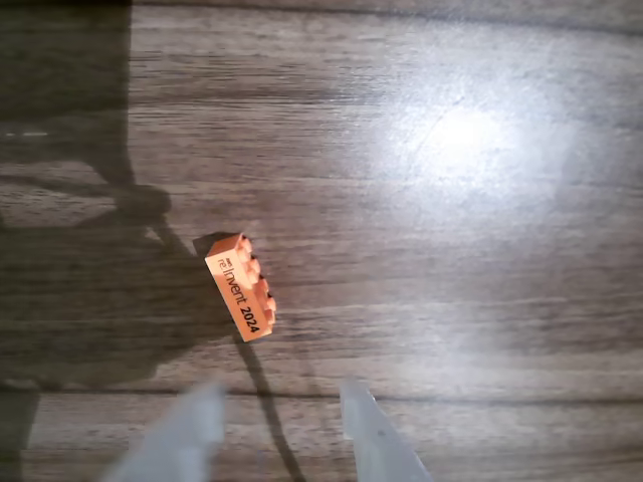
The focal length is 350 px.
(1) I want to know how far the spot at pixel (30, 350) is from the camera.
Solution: About 14.4 centimeters
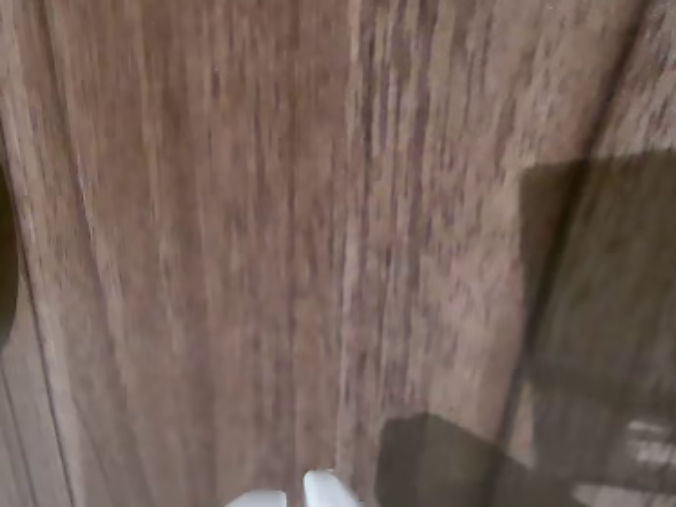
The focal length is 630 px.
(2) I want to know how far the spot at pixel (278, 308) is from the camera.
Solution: About 14.2 centimeters
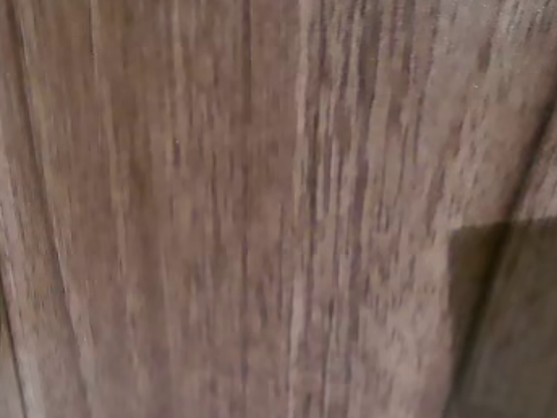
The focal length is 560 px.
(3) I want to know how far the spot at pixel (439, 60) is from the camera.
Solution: About 10.4 centimeters
